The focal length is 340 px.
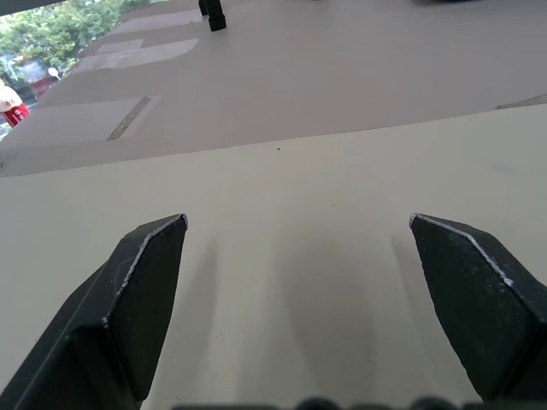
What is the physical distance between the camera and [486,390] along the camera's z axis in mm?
66

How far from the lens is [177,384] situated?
0.304 ft

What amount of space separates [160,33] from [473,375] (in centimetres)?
39.3

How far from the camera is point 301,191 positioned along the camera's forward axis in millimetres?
143

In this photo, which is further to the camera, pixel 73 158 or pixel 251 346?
pixel 73 158

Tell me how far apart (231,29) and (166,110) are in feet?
0.49

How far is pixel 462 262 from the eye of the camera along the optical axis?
75mm

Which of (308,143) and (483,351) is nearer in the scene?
(483,351)

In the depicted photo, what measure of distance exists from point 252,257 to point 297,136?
8.0 centimetres

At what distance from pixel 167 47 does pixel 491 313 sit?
1.099 ft

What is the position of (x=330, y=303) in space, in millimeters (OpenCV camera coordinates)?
(18, 32, 106)

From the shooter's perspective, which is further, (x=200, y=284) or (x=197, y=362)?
(x=200, y=284)

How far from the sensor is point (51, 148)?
210 millimetres

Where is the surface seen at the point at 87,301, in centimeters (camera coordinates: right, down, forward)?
(-3.4, 1.8, 6.0)

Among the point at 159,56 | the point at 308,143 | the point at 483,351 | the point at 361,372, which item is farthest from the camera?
the point at 159,56

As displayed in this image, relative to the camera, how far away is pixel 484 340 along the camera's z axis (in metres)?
0.07

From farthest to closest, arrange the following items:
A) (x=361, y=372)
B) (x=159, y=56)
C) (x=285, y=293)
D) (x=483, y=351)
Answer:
(x=159, y=56)
(x=285, y=293)
(x=361, y=372)
(x=483, y=351)

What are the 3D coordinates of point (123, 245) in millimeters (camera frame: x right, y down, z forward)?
(-33, 9, 73)

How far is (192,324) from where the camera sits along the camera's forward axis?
10.7cm

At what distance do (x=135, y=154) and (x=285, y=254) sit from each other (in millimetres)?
115

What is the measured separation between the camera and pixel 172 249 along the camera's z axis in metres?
0.09

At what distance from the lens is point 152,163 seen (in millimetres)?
177

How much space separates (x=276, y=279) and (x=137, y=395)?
0.06m
